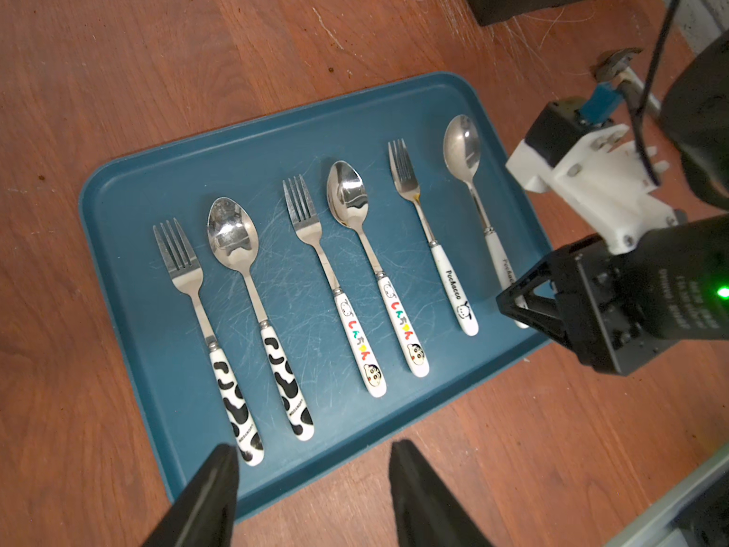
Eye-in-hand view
In the wrist camera's image, what's the vertical gap between the blue tray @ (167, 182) and the gripper's pointing direction? Up: 2.7 centimetres
Left or right of the gripper: the cow-patterned fork @ (177, 251)? Left
What lateral correction lines the TCP up with the matching Pochacco fork @ (401, 164)? Right: 7.7 centimetres
